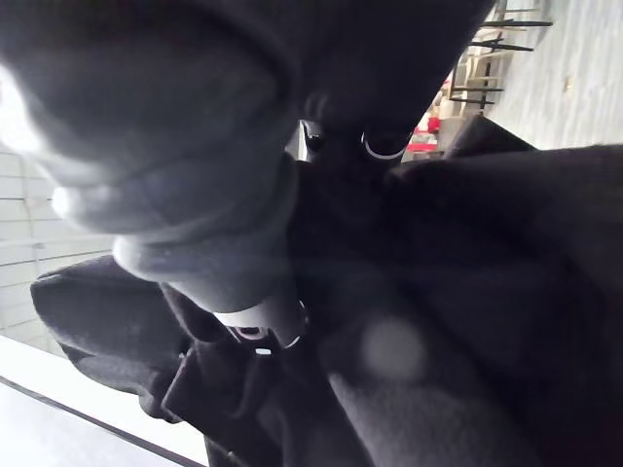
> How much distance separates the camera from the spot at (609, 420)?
Looks like 8.1 centimeters.
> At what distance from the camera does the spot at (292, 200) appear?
About 8.5 centimeters.
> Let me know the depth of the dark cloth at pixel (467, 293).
Roughly 9.8 centimeters.
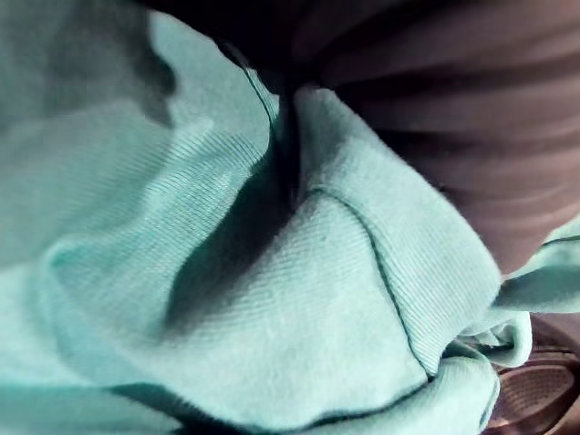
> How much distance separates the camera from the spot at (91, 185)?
Looks like 5.1 centimeters.
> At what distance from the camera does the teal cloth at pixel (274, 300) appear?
About 4.5 centimeters.
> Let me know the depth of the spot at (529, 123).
Roughly 4.3 centimeters.
